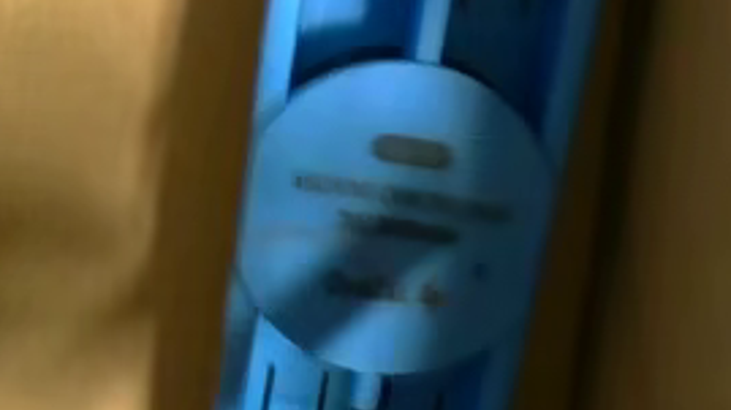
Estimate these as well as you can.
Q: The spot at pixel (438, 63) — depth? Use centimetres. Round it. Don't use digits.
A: fourteen centimetres
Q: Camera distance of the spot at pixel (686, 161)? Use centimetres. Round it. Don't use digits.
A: thirteen centimetres
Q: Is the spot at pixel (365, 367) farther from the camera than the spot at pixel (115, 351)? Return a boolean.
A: false
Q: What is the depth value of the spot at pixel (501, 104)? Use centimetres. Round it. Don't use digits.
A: fourteen centimetres
